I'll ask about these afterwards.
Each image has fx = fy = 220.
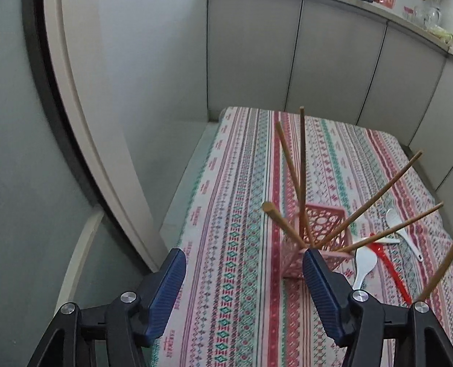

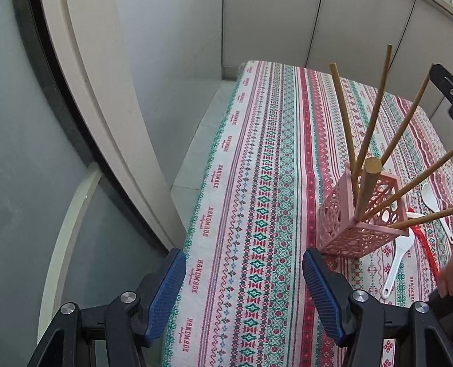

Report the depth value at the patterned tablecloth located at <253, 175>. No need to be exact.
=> 33 cm.
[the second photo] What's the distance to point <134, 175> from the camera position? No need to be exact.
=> Somewhere near 24 cm.
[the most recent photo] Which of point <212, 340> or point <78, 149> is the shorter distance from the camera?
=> Looks like point <78, 149>.
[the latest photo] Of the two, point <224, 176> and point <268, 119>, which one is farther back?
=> Point <268, 119> is the more distant one.
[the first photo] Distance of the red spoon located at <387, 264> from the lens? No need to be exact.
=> 31 cm from the camera.
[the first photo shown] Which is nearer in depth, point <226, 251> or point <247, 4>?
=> Point <226, 251>, I think.
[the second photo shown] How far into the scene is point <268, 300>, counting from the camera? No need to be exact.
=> I'd say 23 cm.
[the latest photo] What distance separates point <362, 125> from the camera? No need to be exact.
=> About 42 cm.
